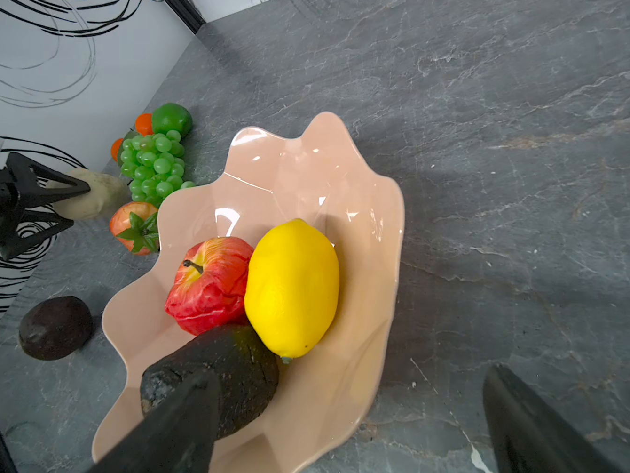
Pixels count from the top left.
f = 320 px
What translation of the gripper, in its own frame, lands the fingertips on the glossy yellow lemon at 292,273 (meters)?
The gripper should go 0.033 m left, 0.035 m down and 0.093 m forward.
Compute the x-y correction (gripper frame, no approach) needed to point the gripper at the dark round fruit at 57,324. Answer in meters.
The alignment correction needed for the dark round fruit at 57,324 in the gripper frame is 0.308 m left and 0.171 m down.
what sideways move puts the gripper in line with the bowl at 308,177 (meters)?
Maybe 0.032 m left.
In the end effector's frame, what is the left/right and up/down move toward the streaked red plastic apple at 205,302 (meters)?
Go 0.092 m left and 0.059 m down.
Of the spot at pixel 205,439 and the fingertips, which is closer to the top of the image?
The fingertips are nearer the top of the image than the spot at pixel 205,439.
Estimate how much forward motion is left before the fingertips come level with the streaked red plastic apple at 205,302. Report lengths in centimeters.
9.6 cm from the fingertips.
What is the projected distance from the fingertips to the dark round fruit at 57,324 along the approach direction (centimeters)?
Estimated 18.8 cm.
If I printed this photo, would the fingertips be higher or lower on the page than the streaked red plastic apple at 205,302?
In the photo, the fingertips appear lower than the streaked red plastic apple at 205,302.
